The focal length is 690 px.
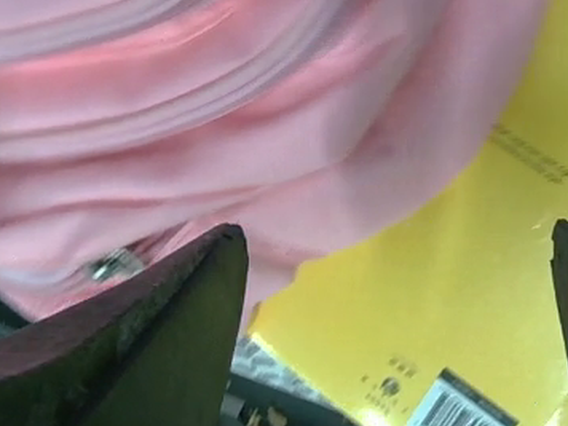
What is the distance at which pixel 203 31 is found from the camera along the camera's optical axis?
0.616ft

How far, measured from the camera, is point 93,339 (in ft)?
0.299

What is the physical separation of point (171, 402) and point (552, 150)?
15.6 cm

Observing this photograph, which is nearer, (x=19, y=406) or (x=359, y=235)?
(x=19, y=406)

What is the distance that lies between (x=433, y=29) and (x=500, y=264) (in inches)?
3.48

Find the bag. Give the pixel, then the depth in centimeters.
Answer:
(117, 3), 18.5 centimeters

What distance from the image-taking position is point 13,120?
22.2 cm

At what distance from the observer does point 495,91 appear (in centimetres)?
20.9

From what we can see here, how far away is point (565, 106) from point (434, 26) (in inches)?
2.19

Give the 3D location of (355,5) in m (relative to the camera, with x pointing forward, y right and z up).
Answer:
(0.177, 0.019, 0.054)

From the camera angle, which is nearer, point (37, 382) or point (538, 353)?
point (37, 382)

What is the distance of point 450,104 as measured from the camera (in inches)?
8.09

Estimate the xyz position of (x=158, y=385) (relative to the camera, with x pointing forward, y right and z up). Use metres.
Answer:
(0.104, -0.017, -0.024)

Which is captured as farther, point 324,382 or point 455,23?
point 324,382

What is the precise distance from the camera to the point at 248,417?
0.345 metres

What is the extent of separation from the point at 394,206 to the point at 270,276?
0.159 ft

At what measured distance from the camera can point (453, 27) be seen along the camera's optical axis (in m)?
0.194

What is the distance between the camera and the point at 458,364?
0.249 m
